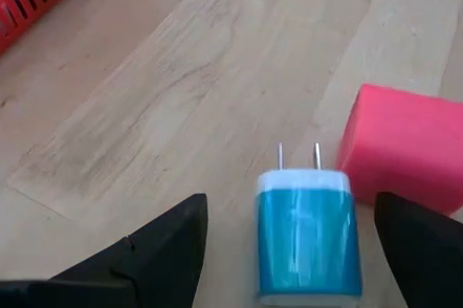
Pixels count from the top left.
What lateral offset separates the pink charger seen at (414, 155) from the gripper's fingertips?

36 millimeters right

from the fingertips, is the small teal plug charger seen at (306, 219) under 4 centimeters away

Yes

